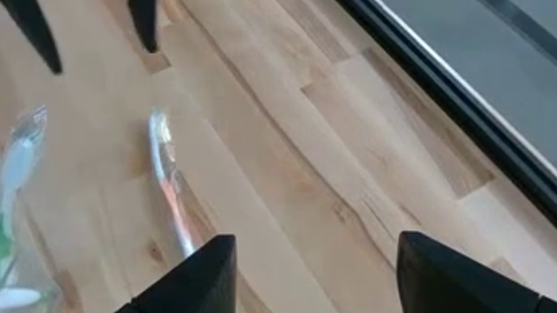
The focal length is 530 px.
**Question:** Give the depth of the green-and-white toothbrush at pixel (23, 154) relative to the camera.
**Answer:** By my estimate, the green-and-white toothbrush at pixel (23, 154) is 243 millimetres from the camera.

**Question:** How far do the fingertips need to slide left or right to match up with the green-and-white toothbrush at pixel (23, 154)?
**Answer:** For the fingers to line up with the green-and-white toothbrush at pixel (23, 154), the hand should shift 127 millimetres left.

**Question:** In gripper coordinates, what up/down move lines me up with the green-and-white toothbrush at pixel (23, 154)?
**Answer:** The TCP, moving up or down in the gripper's own frame to center on the green-and-white toothbrush at pixel (23, 154), needs to go 22 millimetres down.

